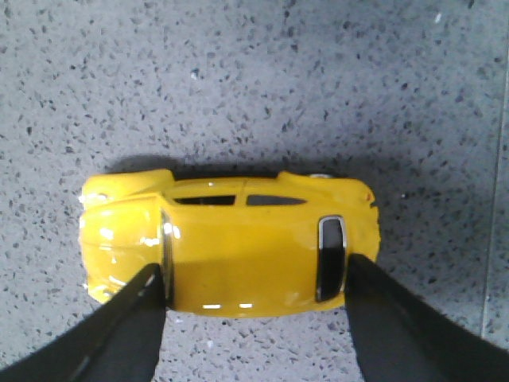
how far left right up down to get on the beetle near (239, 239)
0.6 cm left and 1.7 cm up should do it.
